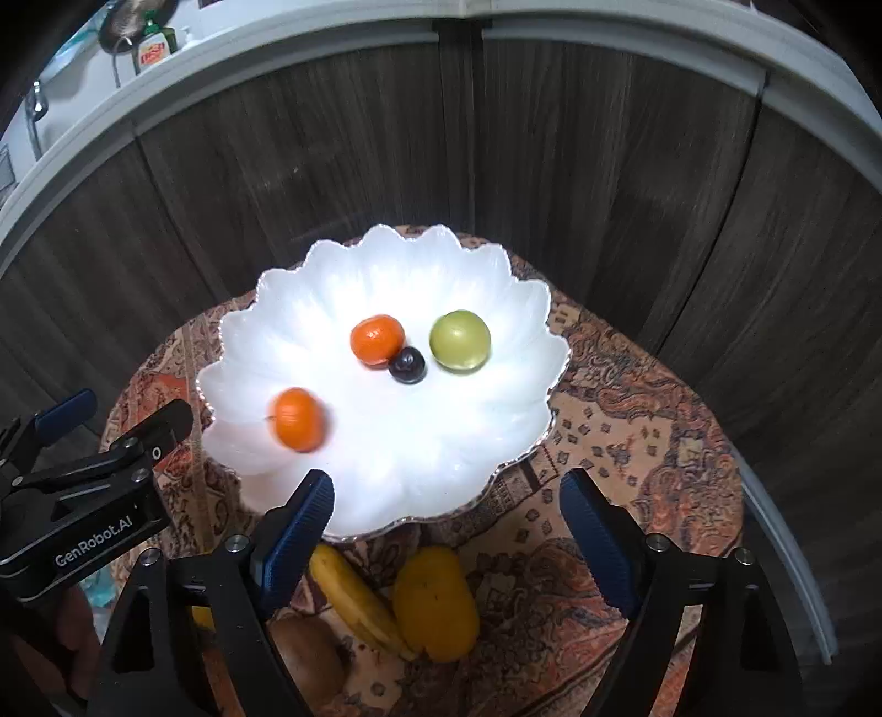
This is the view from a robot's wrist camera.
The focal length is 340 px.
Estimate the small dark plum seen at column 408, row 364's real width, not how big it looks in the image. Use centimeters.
2.8 centimeters.
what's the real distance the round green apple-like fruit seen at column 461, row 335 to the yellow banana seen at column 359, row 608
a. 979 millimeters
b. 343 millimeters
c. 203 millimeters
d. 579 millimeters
c
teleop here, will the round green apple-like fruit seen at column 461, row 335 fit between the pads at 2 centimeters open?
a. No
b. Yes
a
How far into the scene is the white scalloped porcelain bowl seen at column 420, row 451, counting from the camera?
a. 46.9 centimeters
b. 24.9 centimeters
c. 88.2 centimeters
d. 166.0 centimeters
b
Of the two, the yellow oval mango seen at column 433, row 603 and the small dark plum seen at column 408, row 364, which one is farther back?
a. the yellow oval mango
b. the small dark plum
b
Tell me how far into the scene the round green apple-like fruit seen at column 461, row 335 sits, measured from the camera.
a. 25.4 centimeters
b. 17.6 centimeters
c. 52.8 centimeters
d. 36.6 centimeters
a
